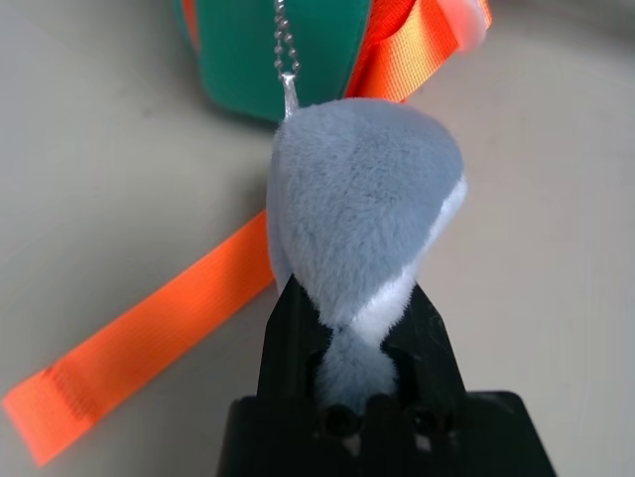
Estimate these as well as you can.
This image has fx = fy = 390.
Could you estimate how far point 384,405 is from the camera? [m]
From where the picture was taken, point 384,405 is about 0.065 m away.
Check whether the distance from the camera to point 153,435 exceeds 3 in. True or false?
true
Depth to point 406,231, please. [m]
The estimated depth of point 406,231 from the camera is 0.079 m.
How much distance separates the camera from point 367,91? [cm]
The depth of point 367,91 is 14.8 cm.
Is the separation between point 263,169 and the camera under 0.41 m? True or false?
true
